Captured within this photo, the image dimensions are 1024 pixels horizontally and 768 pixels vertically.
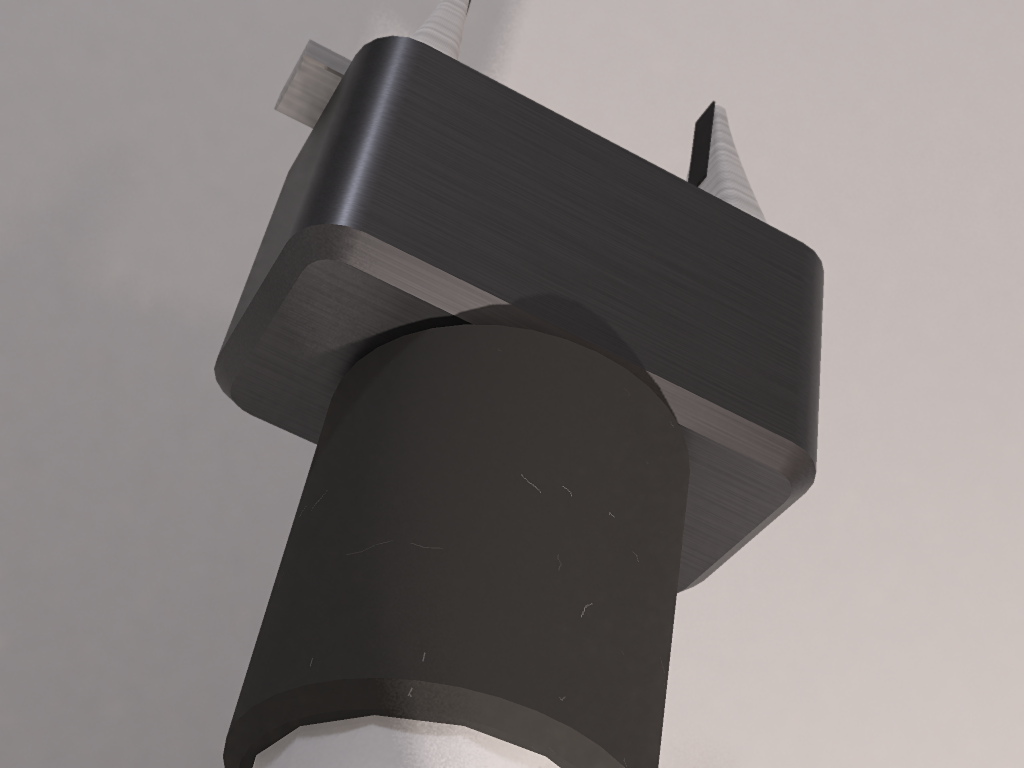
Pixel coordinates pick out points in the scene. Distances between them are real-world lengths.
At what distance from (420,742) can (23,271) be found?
34.8 cm

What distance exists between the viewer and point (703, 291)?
1.002 feet

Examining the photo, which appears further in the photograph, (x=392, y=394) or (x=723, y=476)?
(x=723, y=476)

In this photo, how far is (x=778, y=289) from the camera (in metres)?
0.316

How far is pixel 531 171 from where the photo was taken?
0.301 metres

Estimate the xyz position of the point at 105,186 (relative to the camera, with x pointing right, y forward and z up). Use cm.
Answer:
(-13.6, 55.6, 6.6)

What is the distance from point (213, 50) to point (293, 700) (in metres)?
0.412

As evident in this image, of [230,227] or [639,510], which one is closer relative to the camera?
[639,510]

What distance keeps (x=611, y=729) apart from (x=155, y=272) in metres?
0.332

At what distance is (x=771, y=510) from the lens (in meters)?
0.301

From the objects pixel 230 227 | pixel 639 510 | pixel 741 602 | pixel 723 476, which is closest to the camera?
pixel 639 510

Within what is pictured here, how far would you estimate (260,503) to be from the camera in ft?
1.541

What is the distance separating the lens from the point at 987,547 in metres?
0.456

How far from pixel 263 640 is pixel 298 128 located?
349 millimetres

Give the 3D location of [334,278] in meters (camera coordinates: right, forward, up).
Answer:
(-0.029, 0.275, 0.018)

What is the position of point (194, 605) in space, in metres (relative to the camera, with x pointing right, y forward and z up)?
(-0.086, 0.448, -0.060)

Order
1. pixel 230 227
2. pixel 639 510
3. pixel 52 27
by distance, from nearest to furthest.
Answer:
1. pixel 639 510
2. pixel 230 227
3. pixel 52 27

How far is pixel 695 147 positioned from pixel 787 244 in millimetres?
63

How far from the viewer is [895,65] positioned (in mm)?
591

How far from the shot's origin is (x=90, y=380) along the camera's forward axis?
1.642 ft

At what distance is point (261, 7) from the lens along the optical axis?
619 mm

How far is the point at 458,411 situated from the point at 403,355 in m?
0.019
